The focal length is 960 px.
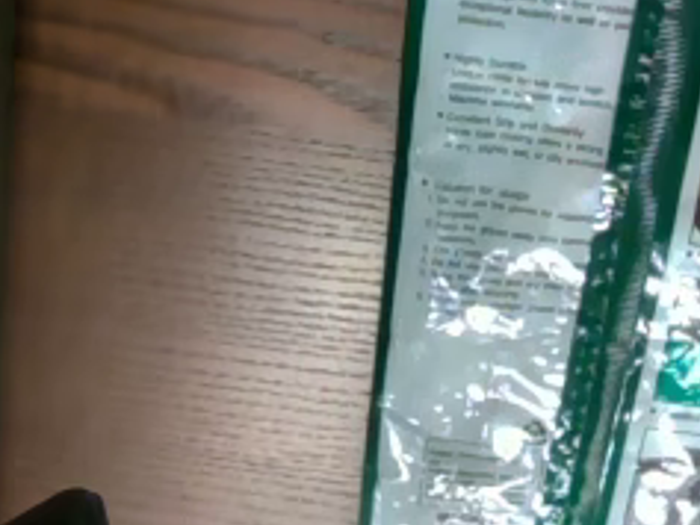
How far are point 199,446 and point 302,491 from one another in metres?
0.03

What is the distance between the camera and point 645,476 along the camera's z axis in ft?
0.89

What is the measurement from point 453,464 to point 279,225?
8.7cm

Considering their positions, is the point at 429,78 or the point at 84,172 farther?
the point at 84,172

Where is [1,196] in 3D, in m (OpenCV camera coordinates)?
(-0.090, -0.018, 0.268)

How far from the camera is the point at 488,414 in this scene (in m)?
0.28

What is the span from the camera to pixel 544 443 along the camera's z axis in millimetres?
275

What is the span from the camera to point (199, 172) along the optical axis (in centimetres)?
26.7

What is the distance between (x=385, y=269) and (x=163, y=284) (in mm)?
64

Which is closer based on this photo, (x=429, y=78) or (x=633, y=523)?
(x=429, y=78)

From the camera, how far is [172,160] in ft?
0.88

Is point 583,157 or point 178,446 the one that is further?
point 178,446

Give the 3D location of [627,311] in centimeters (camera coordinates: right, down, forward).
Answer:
(7.5, 1.3, 25.2)

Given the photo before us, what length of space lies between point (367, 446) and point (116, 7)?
14.2 centimetres

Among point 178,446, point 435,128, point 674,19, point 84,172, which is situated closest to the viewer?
point 674,19

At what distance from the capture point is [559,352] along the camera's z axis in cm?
26.2

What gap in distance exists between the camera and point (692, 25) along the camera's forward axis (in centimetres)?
22.2

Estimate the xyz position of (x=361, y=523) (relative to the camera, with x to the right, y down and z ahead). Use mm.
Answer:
(5, 80, 301)

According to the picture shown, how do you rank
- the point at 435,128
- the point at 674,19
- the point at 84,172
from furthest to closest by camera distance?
the point at 84,172, the point at 435,128, the point at 674,19

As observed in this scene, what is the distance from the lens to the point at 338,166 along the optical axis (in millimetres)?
261

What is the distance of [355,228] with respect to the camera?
268 millimetres

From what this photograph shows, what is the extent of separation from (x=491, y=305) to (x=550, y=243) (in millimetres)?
24

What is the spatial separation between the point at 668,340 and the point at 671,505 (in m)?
0.06
